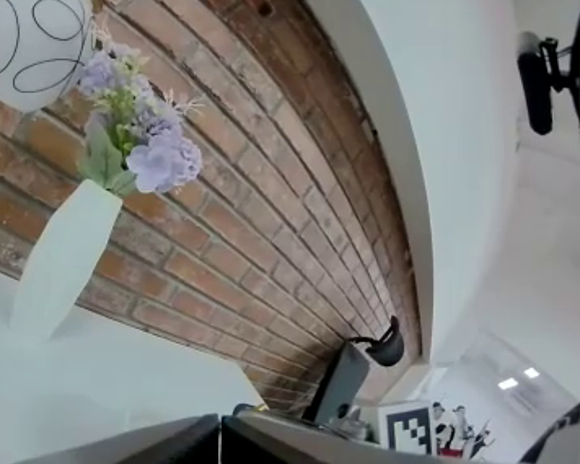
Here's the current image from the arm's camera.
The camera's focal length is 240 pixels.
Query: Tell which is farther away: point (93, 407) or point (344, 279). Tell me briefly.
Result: My answer is point (344, 279).
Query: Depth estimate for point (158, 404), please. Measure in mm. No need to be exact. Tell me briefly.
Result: 259 mm.
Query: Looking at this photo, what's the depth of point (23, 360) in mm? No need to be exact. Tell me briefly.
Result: It's roughly 142 mm from the lens.
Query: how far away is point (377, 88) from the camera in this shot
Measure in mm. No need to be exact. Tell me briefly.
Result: It's 509 mm away.
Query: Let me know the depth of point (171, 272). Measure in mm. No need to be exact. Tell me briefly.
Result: I'd estimate 421 mm.
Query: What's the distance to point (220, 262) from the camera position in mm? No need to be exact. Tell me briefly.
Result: It's 488 mm away.
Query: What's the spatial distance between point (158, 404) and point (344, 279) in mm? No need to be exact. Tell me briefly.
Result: roughly 674 mm
